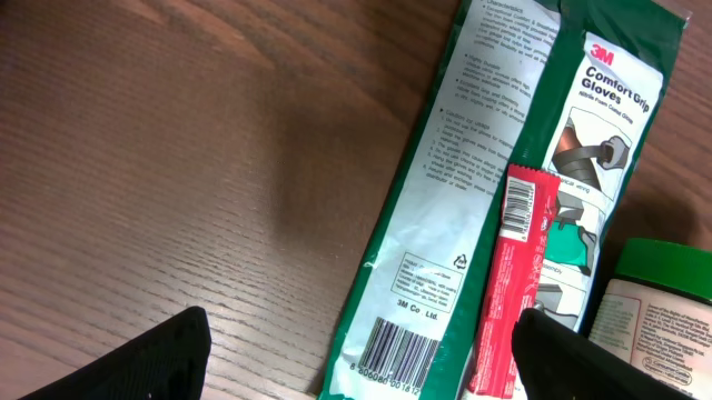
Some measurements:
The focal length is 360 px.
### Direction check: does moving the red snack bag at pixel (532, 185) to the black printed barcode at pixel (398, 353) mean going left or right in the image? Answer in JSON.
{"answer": "left"}

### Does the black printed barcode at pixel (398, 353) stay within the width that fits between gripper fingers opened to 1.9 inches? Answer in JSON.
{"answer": true}

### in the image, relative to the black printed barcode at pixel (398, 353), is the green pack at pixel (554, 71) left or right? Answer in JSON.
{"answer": "right"}

